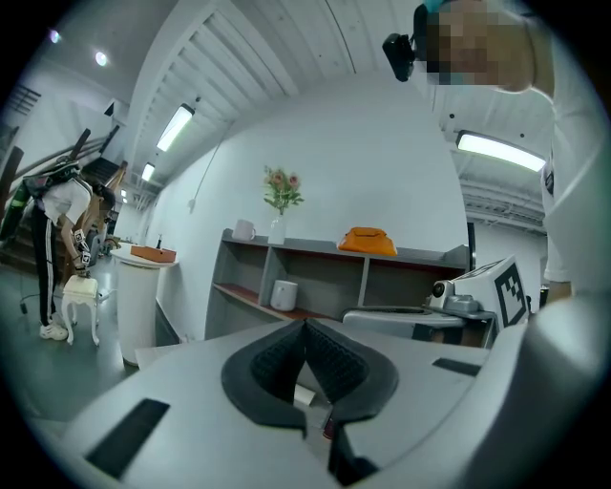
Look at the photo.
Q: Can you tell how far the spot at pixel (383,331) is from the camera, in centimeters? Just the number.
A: 9.7
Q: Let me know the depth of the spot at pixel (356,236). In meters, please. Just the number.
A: 0.407
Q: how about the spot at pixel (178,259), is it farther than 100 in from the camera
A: no
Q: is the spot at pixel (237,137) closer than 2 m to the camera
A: yes
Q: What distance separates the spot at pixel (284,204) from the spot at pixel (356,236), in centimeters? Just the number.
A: 32.1
